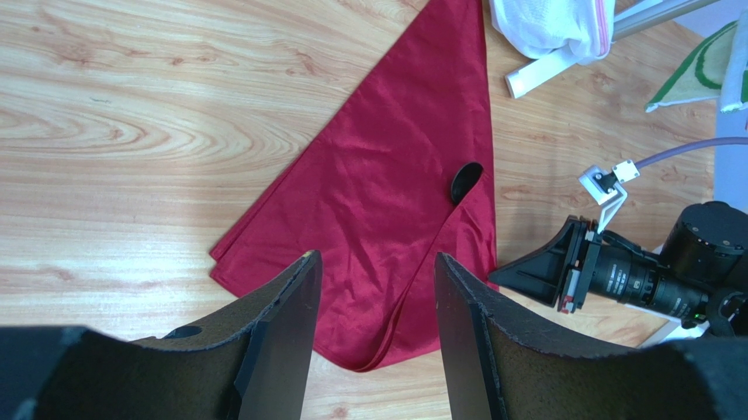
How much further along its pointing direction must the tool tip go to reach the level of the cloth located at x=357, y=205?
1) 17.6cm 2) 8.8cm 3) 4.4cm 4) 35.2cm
1
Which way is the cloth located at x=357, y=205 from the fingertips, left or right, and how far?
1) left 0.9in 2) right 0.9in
1
